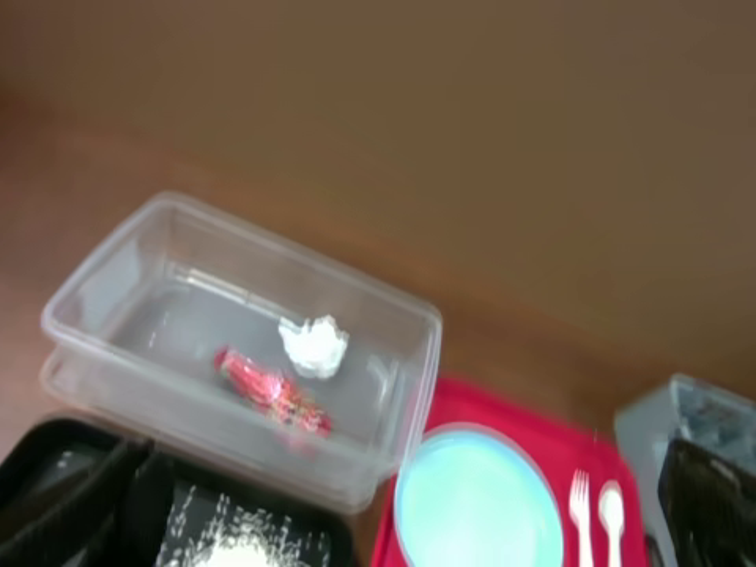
the red snack wrapper horizontal side vs hand:
Left.
required lateral move for the black tray @ (63, 446):
Left.
distance from camera to the red snack wrapper:
0.503 m.
